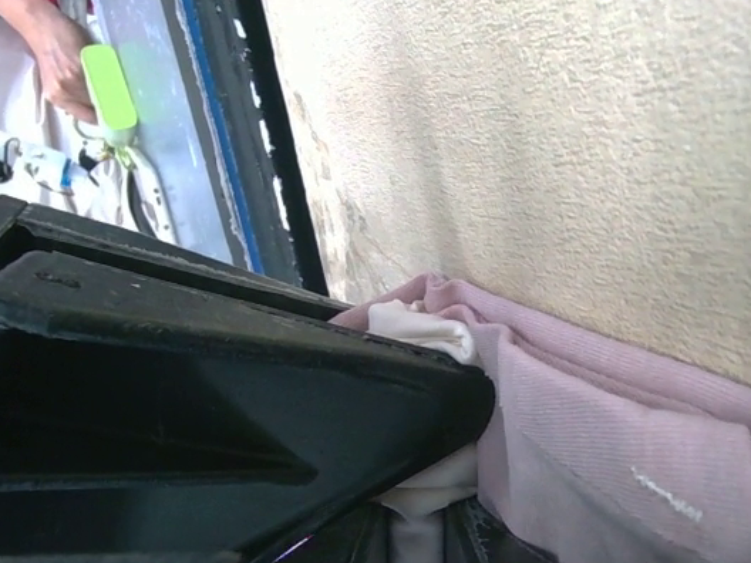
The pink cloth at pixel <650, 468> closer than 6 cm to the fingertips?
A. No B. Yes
A.
